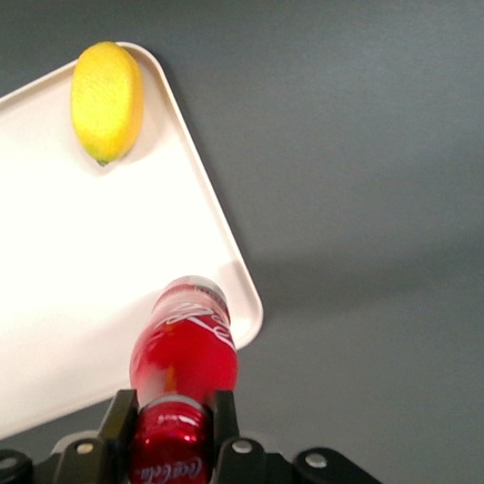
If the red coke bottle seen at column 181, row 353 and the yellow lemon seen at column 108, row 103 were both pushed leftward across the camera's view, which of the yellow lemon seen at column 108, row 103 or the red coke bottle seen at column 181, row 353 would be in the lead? the yellow lemon
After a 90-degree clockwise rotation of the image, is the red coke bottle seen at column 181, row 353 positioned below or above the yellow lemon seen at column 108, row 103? below
